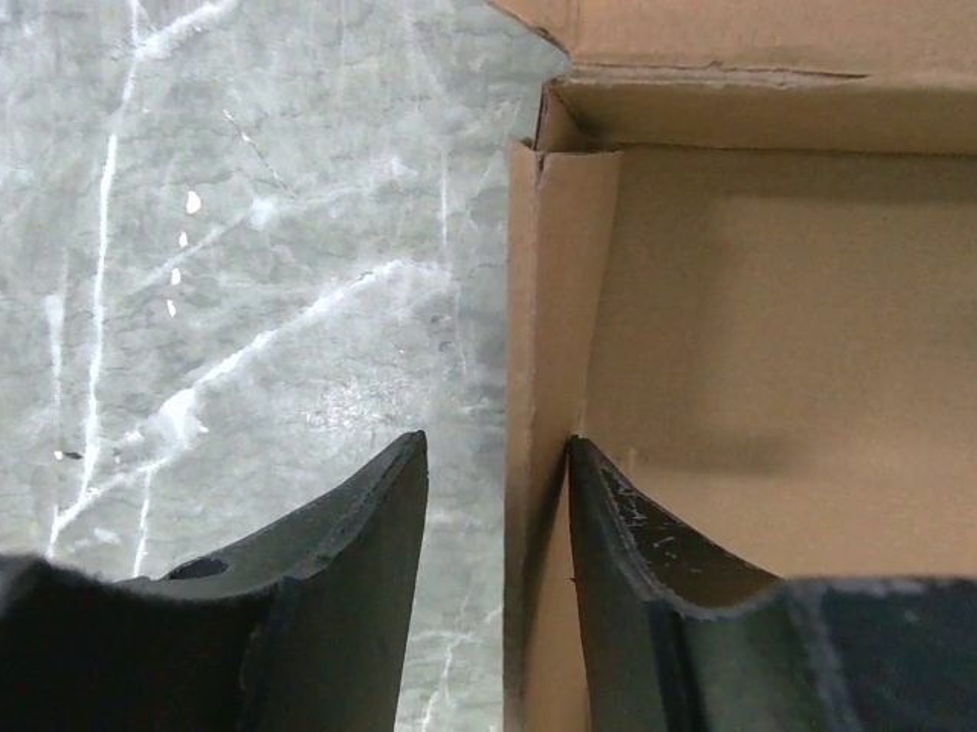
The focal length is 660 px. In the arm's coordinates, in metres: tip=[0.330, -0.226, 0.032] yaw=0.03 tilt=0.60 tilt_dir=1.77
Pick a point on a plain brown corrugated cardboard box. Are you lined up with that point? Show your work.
Plain brown corrugated cardboard box: pixel (843, 189)
Spot straight below the gripper: (510, 414)
Gap right in the image ≈ 0.072 m
Gap up in the image ≈ 0.057 m
Image right, in the arm's axes = (cos(yaw), sin(yaw)) = (cos(0.03), sin(0.03)) = (1.000, 0.030)
Image up, in the arm's axes = (-sin(yaw), cos(yaw)) = (-0.030, 1.000)
Move = gap right × image right + gap up × image up = 0.072 × (1.000, 0.030) + 0.057 × (-0.030, 1.000) = (0.070, 0.059) m
Goal = tip + move = (0.330, -0.226) + (0.070, 0.059) = (0.400, -0.167) m
Distance to move = √(0.070² + 0.059²) = 0.092 m
Lined up (within 0.02 m)? 0.092 ≥ 0.02, so no
